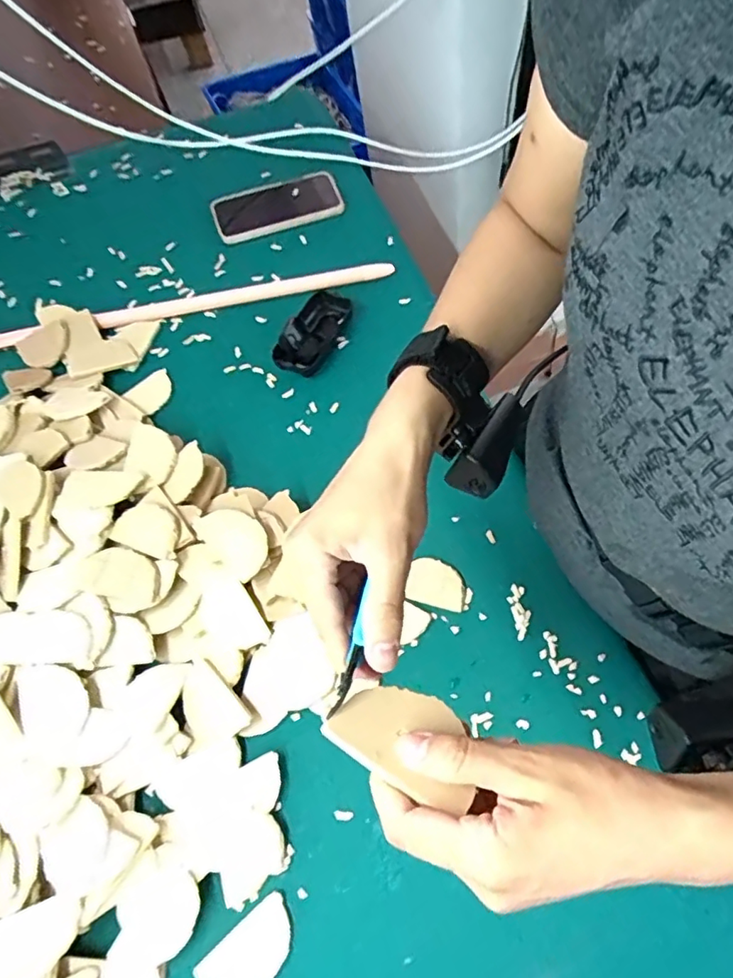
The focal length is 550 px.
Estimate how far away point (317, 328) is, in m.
0.610
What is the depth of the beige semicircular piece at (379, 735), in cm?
24.6
